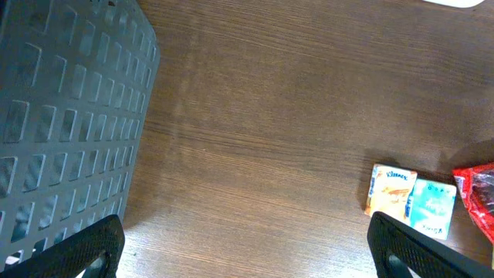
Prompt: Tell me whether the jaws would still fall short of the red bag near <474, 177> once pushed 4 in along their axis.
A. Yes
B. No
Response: A.

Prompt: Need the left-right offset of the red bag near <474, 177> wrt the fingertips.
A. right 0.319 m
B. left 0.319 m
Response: A.

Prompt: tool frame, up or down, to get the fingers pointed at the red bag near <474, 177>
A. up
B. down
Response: B.

